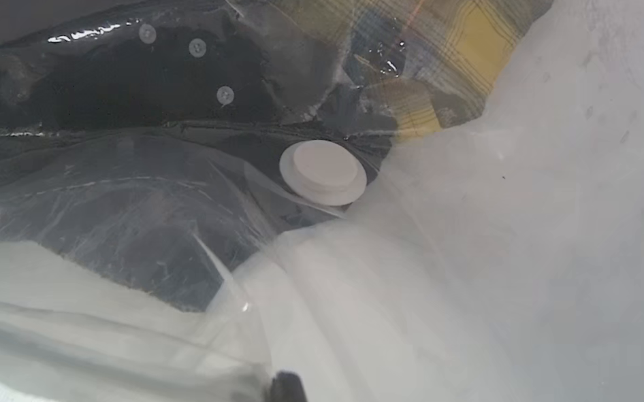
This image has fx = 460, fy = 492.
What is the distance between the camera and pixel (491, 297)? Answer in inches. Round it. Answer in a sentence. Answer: The camera is 14 inches from pixel (491, 297).
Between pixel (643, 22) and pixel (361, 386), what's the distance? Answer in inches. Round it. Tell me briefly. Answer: Somewhere around 14 inches.
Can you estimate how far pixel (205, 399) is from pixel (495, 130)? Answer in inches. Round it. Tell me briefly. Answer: Estimated: 10 inches.
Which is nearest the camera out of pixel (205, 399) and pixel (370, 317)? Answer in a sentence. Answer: The nearer one is pixel (205, 399).
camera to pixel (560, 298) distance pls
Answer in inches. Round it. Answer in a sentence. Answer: It's about 15 inches away.
